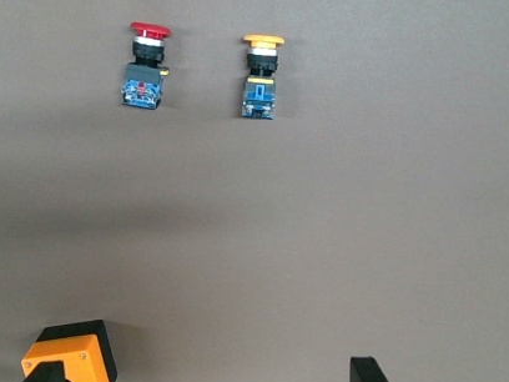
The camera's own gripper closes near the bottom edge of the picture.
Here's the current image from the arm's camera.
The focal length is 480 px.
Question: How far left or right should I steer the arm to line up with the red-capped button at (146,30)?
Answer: 7.2 centimeters left

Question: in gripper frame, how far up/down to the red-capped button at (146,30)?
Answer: 17.4 centimeters up

